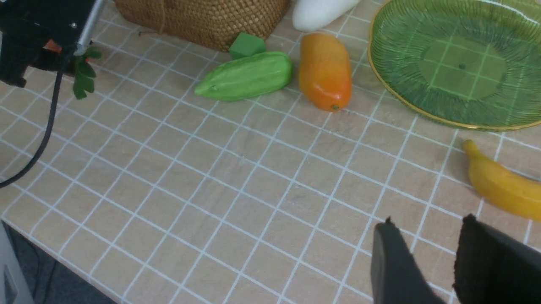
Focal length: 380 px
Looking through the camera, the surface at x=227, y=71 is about 477 millimeters away.
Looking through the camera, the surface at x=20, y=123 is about 525 millimeters away.
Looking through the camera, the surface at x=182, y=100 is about 523 millimeters away.
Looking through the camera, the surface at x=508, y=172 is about 405 millimeters away.
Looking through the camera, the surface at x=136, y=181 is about 467 millimeters away.
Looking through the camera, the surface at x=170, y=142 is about 491 millimeters away.
